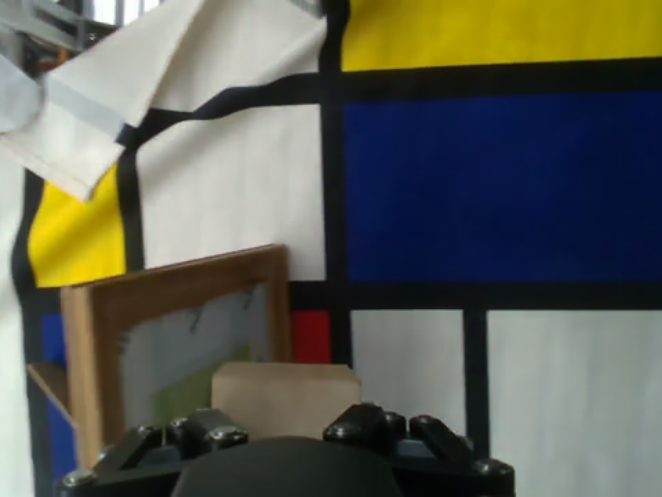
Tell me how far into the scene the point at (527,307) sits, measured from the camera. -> 21.8 inches
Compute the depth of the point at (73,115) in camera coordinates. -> 21.2 inches
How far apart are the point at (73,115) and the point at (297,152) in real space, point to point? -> 7.9 inches
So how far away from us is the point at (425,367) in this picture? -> 22.2 inches
